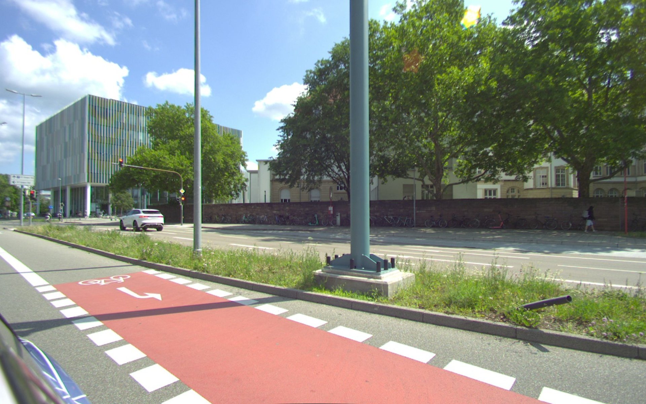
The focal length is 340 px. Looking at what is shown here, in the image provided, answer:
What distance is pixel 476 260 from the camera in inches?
424

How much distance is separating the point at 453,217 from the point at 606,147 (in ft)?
33.2

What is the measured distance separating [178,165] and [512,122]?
109 ft

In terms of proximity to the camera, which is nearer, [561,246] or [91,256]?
[91,256]

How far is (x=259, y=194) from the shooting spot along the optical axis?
7754 centimetres

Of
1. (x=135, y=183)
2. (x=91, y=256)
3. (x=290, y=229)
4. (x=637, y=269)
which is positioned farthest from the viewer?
(x=135, y=183)

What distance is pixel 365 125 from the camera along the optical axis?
18.3 ft

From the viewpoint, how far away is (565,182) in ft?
154

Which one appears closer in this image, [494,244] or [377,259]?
[377,259]

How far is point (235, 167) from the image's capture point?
4624 cm

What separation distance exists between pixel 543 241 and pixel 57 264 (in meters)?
19.5

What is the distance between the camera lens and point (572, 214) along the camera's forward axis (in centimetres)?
2280

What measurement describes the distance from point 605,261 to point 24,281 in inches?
617

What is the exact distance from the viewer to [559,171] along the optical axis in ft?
155

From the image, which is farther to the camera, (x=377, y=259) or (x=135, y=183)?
(x=135, y=183)

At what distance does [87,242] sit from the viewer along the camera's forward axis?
12795 mm

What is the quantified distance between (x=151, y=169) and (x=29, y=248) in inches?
1089

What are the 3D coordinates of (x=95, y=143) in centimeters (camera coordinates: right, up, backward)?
(-5234, 1306, -7884)

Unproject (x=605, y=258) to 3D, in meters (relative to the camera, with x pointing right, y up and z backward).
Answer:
(10.10, -1.95, -11.79)

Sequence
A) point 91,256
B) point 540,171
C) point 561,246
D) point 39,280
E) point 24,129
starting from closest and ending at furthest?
point 39,280, point 91,256, point 561,246, point 24,129, point 540,171

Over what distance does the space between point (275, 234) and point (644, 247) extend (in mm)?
20711

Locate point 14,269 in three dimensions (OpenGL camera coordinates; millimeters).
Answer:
(-7623, -1681, -8426)

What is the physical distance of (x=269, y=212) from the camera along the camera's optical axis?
35322 mm
